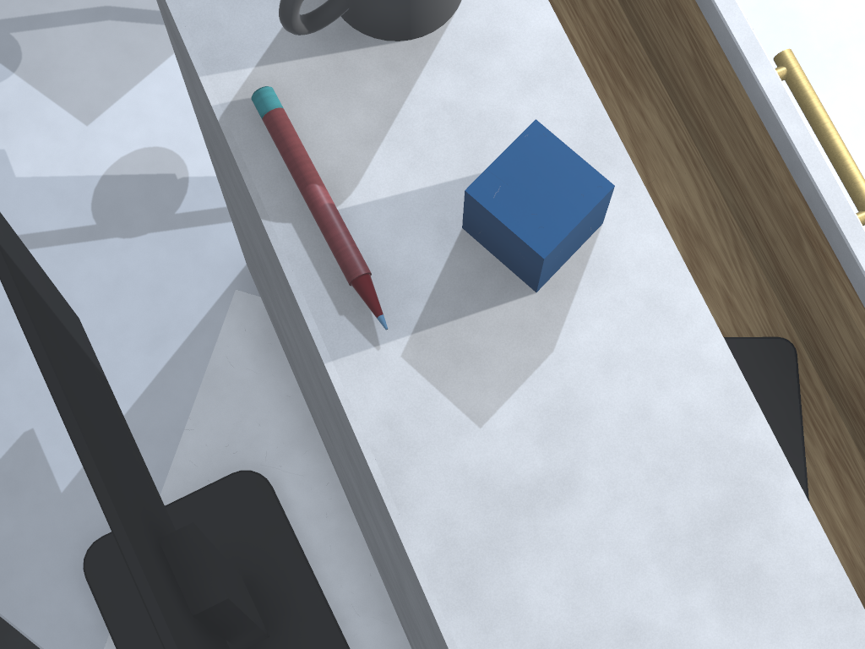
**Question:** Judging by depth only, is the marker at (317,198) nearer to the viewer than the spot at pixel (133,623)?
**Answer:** Yep.

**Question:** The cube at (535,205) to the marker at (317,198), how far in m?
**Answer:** About 0.11 m.

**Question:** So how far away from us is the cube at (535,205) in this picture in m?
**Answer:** About 0.68 m.

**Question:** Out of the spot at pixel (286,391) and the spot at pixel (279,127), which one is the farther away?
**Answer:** The spot at pixel (286,391).

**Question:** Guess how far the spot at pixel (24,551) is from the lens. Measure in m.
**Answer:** About 1.25 m.

